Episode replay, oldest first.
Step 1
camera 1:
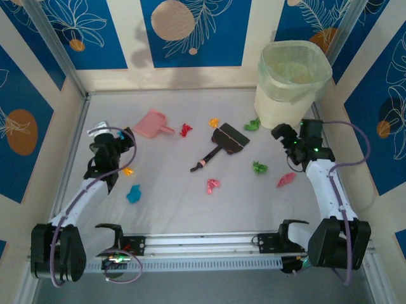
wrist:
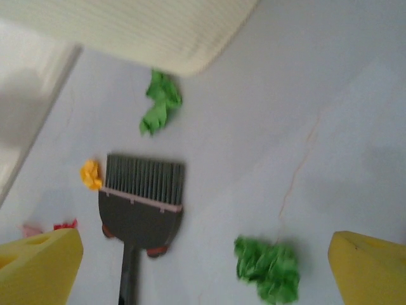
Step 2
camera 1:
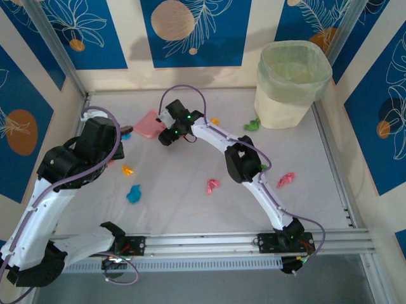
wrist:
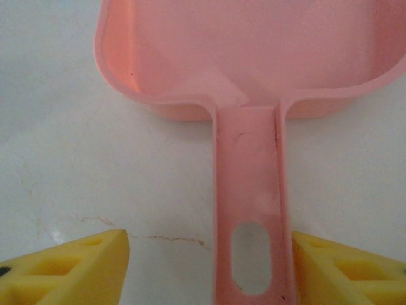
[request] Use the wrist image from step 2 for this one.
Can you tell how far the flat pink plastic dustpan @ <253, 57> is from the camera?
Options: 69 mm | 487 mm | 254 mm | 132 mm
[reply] 132 mm
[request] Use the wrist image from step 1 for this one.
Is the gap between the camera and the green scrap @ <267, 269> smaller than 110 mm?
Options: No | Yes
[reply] No
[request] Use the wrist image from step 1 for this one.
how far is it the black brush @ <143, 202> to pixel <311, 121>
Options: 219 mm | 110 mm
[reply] 219 mm
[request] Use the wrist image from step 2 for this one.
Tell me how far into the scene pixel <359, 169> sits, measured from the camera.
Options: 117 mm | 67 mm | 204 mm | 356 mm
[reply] 117 mm
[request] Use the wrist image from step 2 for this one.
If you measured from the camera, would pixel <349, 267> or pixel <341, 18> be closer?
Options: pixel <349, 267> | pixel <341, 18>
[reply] pixel <349, 267>
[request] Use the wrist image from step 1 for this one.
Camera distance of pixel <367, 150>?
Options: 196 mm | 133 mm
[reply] 196 mm
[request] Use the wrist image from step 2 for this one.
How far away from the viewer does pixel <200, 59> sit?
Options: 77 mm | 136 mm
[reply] 136 mm
